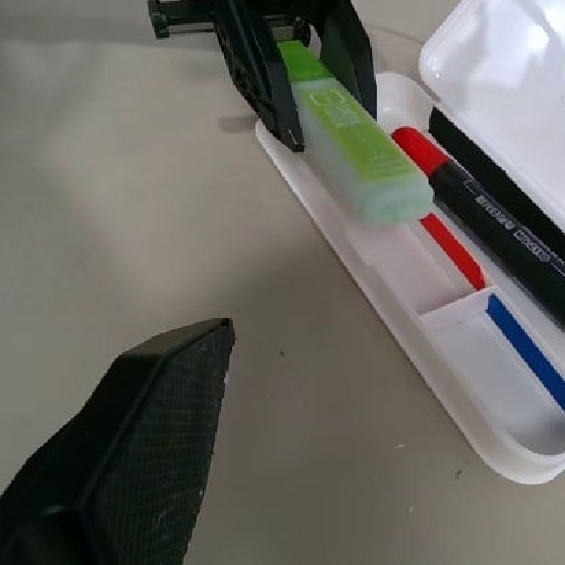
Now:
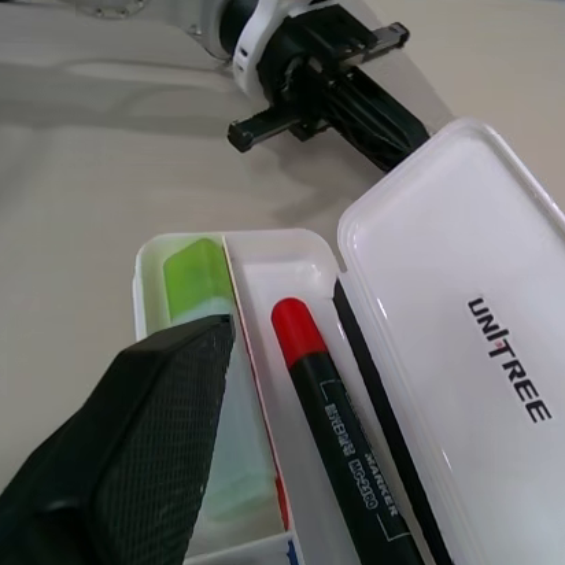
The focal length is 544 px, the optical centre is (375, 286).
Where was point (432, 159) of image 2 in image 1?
out of view
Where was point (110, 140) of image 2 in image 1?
hidden
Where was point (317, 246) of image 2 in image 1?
[404, 85]
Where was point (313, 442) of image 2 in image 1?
[464, 236]
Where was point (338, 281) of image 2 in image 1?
[435, 110]
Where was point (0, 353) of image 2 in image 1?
[170, 212]
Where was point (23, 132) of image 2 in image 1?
[72, 31]
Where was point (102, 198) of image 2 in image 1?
[180, 79]
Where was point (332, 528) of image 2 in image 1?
[508, 292]
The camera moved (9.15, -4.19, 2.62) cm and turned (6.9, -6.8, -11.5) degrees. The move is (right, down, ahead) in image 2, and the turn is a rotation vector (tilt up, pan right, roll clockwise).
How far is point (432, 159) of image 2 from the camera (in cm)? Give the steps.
Same point in image 1: out of view, so can't triangulate
Estimated depth ≈ 23.7 cm
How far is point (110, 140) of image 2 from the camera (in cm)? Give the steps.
Same point in image 1: hidden, so can't triangulate
Estimated depth ≈ 30.1 cm
